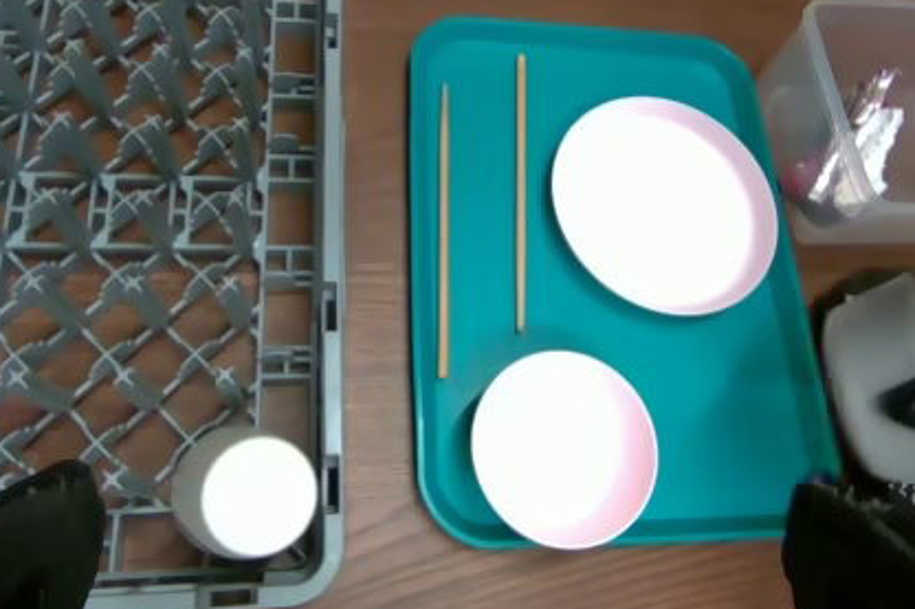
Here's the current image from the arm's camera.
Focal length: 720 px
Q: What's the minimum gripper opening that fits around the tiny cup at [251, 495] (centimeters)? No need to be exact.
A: 7
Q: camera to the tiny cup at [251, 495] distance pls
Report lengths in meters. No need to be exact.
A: 0.35
